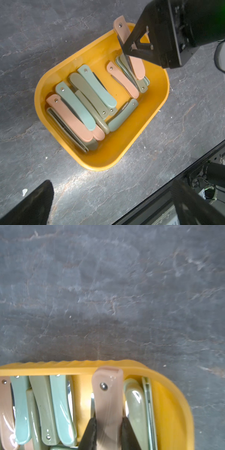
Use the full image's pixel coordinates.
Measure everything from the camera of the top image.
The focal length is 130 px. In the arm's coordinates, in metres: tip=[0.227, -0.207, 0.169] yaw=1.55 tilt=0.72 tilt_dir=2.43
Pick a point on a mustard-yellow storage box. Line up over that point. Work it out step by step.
Mustard-yellow storage box: pixel (104, 165)
Going straight down, the gripper lands at: (78, 155)
Offset right in the image ≈ 0.040 m
Offset up in the image ≈ -0.019 m
Image right, in the arm's axes = (cos(yaw), sin(yaw)) = (cos(1.55), sin(1.55)) = (0.021, 1.000)
Image up, in the arm's axes = (-sin(yaw), cos(yaw)) = (-1.000, 0.021)
Move = offset right · image right + offset up · image up = 0.040 · (0.021, 1.000) + (-0.019) · (-1.000, 0.021) = (0.020, 0.040) m
Goal = tip + move = (0.227, -0.207) + (0.020, 0.040) = (0.247, -0.167) m
Length of the move = √(0.020² + 0.040²) = 0.045 m
Lined up before moving (within 0.02 m)? 0.045 ≥ 0.02, so no
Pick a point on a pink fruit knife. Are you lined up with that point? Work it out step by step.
Pink fruit knife: pixel (121, 27)
Going straight down, the gripper lands at: (78, 155)
Offset right in the image ≈ 0.061 m
Offset up in the image ≈ 0.187 m
Image right, in the arm's axes = (cos(yaw), sin(yaw)) = (cos(1.55), sin(1.55)) = (0.021, 1.000)
Image up, in the arm's axes = (-sin(yaw), cos(yaw)) = (-1.000, 0.021)
Move = offset right · image right + offset up · image up = 0.061 · (0.021, 1.000) + 0.187 · (-1.000, 0.021) = (-0.186, 0.065) m
Goal = tip + move = (0.227, -0.207) + (-0.186, 0.065) = (0.041, -0.142) m
Length of the move = √((-0.186)² + 0.065²) = 0.197 m
Lined up (within 0.02 m)? 0.197 ≥ 0.02, so no
